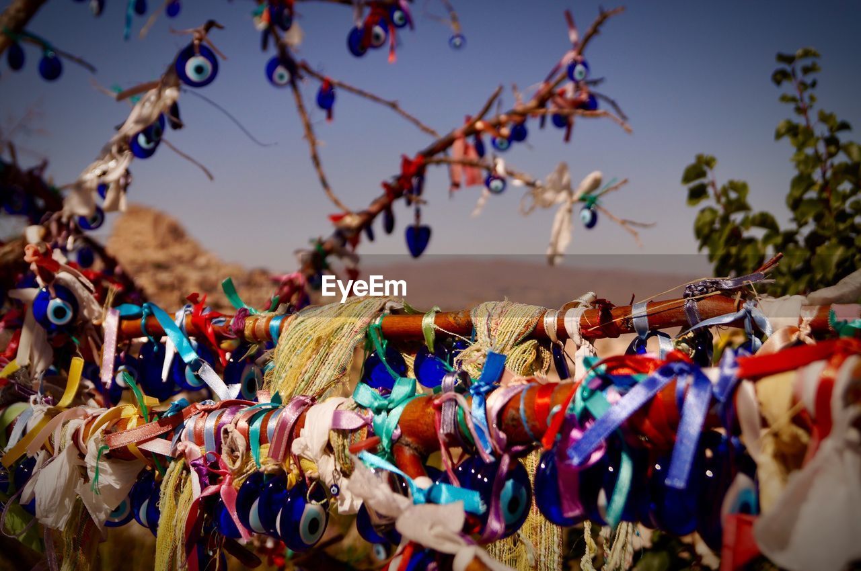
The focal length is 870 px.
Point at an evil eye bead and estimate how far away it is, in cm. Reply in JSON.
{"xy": [508, 494], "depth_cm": 64.6}
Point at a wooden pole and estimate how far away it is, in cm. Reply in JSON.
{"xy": [465, 320], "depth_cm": 85.9}
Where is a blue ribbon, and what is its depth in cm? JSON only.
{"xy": [433, 490], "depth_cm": 64.7}
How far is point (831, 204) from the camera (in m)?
1.206
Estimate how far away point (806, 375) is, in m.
0.531
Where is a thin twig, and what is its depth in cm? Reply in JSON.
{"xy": [369, 97], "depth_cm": 145.6}
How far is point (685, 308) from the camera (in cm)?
79.2
